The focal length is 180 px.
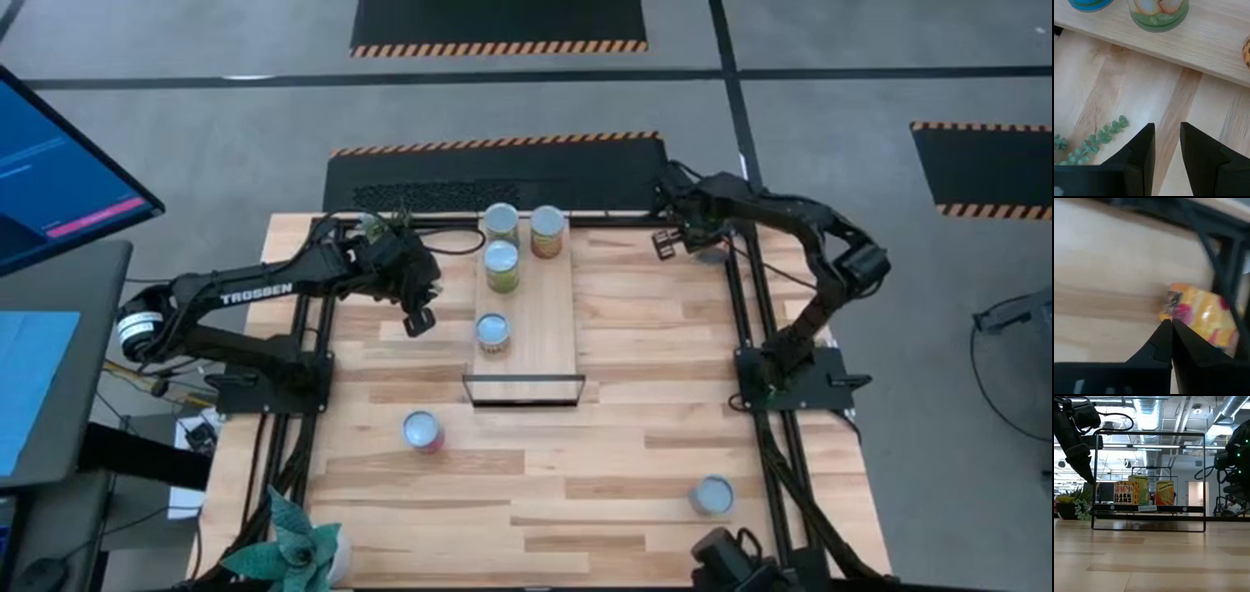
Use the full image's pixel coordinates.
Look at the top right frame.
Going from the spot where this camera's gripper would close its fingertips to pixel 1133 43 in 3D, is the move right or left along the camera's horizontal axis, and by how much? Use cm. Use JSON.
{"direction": "left", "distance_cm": 3.0}

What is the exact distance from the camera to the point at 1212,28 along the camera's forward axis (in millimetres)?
190

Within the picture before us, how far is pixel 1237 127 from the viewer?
21.0cm

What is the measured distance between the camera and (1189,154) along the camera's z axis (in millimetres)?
84

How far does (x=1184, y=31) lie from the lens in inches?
7.61

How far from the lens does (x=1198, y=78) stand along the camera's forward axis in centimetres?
22.6

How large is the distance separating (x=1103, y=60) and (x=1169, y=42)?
10.2cm

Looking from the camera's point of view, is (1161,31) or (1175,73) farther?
(1175,73)

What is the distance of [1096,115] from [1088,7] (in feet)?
0.431

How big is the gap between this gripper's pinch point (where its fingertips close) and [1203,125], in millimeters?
119

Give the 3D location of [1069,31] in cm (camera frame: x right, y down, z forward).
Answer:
(-12.3, -9.9, 26.2)

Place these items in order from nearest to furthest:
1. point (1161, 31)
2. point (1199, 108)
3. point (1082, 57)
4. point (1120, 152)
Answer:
point (1120, 152)
point (1161, 31)
point (1199, 108)
point (1082, 57)

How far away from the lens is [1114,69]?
242 millimetres

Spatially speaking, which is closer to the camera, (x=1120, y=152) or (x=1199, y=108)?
(x=1120, y=152)

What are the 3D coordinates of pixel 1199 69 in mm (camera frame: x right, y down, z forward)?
(51, -31, 189)

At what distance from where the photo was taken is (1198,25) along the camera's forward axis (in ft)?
0.632

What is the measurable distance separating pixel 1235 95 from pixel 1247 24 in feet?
0.265

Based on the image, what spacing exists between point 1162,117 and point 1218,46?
104 mm

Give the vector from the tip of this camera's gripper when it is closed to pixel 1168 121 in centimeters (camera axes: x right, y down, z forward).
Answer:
(1.1, 0.9, 11.1)

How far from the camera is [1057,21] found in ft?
0.708

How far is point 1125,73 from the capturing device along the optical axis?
0.786 ft

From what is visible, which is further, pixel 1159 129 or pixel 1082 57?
pixel 1082 57

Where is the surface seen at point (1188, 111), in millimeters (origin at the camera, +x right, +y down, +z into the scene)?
(46, 17, 220)

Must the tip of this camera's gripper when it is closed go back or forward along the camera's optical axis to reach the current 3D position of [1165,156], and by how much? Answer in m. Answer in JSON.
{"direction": "forward", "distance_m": 0.103}

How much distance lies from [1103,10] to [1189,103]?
15.3cm

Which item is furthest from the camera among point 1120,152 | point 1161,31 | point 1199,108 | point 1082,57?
point 1082,57

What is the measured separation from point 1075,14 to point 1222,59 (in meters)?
0.181
